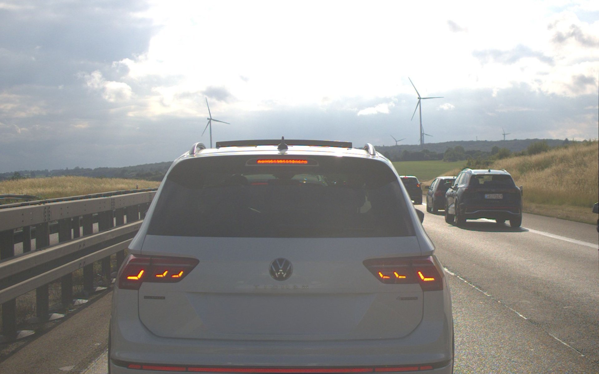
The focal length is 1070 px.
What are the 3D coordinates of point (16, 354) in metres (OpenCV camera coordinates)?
(-2.50, 1.52, 9.52)

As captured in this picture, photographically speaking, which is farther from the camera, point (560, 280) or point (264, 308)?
point (560, 280)

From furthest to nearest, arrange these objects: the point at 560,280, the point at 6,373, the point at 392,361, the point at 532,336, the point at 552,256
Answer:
1. the point at 552,256
2. the point at 560,280
3. the point at 532,336
4. the point at 6,373
5. the point at 392,361

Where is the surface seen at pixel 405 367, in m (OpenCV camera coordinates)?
(0.54, 0.92, 5.38)

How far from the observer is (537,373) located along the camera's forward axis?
800 cm

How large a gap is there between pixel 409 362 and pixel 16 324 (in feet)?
20.3

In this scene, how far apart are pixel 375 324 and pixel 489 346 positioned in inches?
181

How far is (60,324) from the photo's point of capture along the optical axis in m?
11.2

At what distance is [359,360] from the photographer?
16.4 feet

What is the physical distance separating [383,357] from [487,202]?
25.3 meters

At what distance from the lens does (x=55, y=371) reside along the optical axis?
8.08 meters

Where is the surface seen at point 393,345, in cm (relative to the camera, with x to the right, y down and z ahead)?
(46, 77, 510)

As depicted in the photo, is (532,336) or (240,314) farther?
(532,336)

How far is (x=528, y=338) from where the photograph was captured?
9659 millimetres

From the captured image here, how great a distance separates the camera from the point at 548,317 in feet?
36.6

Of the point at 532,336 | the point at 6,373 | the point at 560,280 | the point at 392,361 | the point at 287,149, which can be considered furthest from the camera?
the point at 560,280

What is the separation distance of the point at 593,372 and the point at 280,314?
3.82 m

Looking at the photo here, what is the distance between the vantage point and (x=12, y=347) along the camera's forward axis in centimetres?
997

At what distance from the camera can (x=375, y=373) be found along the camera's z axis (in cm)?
502

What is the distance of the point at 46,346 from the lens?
9.52 metres

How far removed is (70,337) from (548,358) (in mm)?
4294

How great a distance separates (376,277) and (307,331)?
502mm

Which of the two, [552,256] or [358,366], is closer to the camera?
[358,366]
